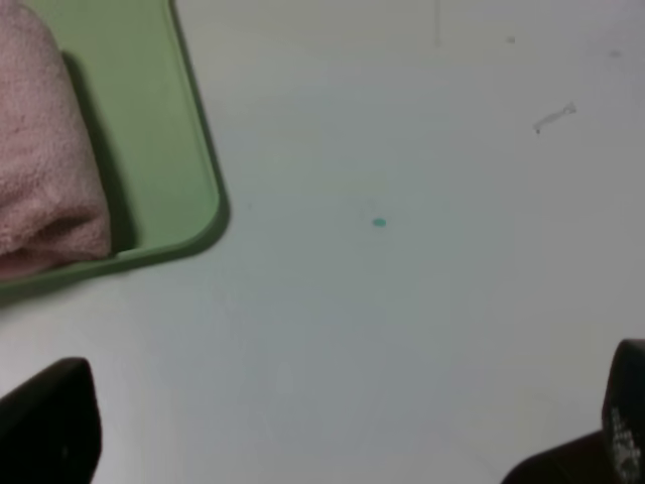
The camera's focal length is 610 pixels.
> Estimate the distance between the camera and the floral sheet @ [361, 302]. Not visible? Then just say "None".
None
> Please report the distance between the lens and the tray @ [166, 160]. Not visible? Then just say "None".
The range from the camera to the tray @ [166, 160] is 0.411 m.
